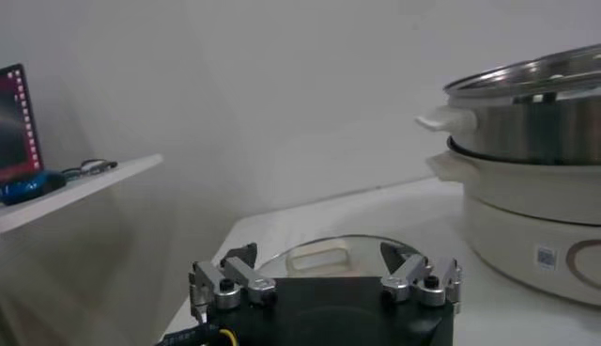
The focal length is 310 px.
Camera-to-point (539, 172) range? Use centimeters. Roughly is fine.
27
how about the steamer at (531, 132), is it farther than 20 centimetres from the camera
yes
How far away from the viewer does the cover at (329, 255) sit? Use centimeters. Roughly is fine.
40
